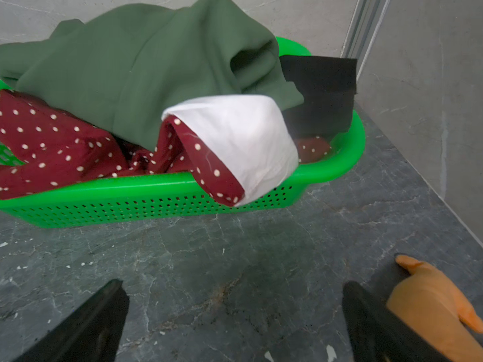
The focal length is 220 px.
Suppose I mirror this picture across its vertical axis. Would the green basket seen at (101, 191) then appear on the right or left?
right
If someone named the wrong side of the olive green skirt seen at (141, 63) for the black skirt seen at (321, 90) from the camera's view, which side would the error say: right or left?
left
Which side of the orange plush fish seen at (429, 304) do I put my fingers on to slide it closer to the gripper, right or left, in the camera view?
right
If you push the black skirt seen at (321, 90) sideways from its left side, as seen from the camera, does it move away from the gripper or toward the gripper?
away from the gripper
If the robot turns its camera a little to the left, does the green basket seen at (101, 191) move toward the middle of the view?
yes
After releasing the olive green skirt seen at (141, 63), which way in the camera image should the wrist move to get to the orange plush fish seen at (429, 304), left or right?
right
